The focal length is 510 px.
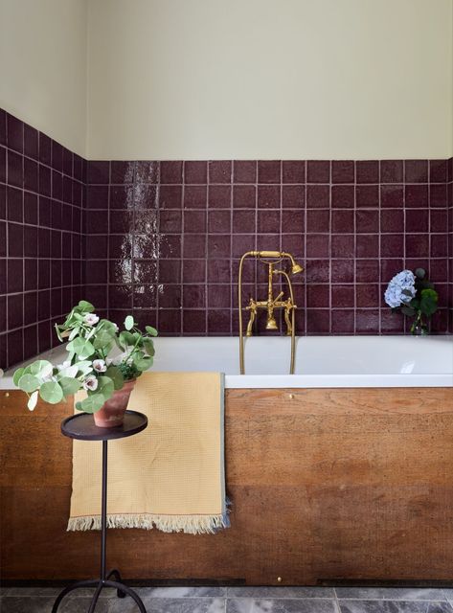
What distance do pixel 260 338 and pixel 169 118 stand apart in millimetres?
1210

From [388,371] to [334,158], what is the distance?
1.10 metres

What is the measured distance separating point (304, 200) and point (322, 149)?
0.27m

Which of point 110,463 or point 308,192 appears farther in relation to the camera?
point 308,192

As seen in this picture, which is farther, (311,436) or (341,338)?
(341,338)

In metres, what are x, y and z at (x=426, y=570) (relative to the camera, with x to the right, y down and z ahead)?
(0.63, 0.83, 1.61)

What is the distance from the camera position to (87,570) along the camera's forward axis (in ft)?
5.31

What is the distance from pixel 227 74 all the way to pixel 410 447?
6.52 feet

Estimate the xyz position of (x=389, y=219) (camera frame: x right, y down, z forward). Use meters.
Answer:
(0.84, -0.44, 2.62)

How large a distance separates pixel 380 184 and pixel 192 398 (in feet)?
5.40

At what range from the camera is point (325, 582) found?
1621mm

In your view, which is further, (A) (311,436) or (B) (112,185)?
(B) (112,185)

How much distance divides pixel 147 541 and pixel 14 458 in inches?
19.2

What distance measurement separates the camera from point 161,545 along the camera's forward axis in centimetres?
161

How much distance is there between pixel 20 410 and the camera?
1.57 meters

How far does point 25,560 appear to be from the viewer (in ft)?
5.31

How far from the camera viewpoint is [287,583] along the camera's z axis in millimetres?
1622

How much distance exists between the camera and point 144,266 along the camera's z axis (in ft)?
8.65

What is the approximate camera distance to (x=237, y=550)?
1606 millimetres

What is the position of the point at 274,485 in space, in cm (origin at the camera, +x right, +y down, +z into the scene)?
(15, 56, 159)

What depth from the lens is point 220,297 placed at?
8.64ft
